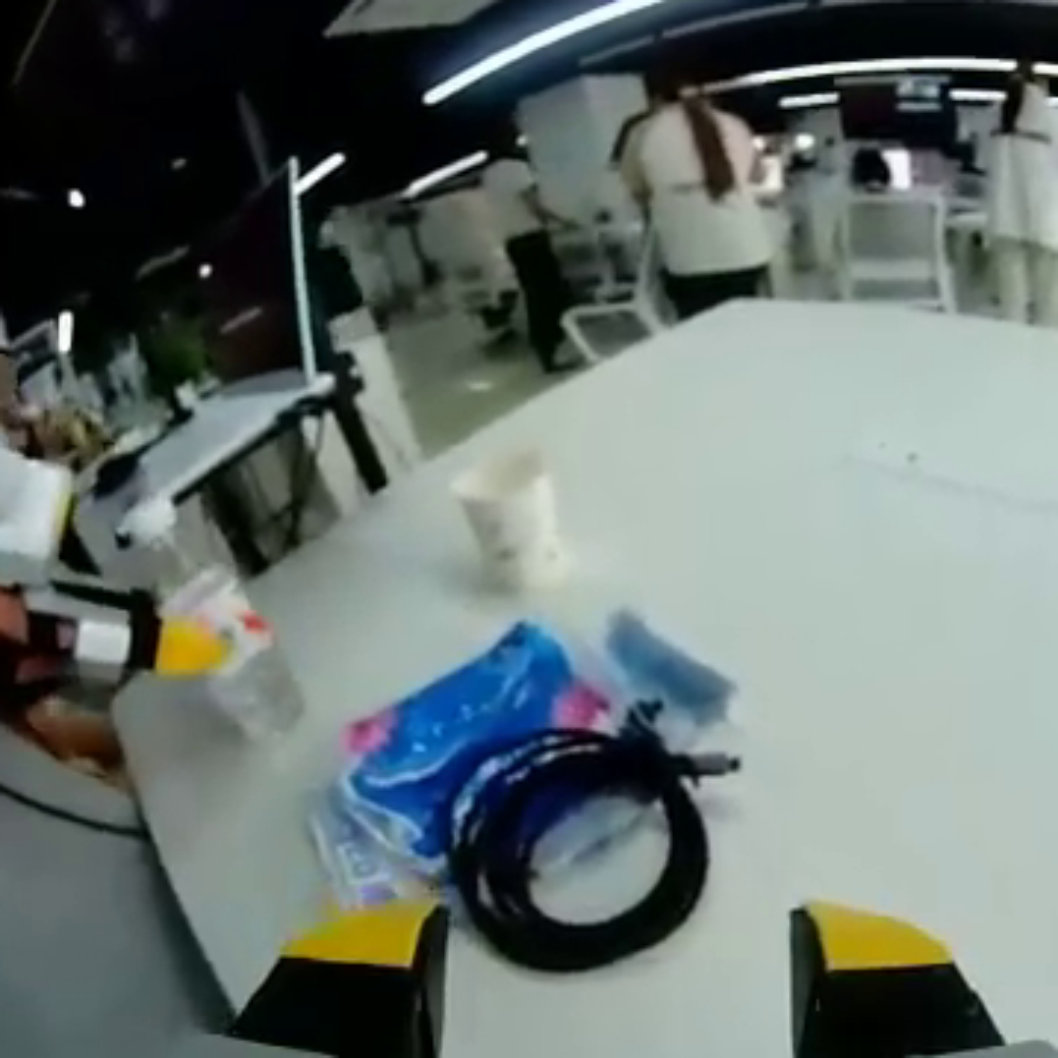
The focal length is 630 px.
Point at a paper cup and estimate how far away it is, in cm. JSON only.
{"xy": [493, 505], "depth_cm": 38.6}
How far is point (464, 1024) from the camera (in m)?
0.206
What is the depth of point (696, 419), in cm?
62.2
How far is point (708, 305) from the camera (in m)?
2.082
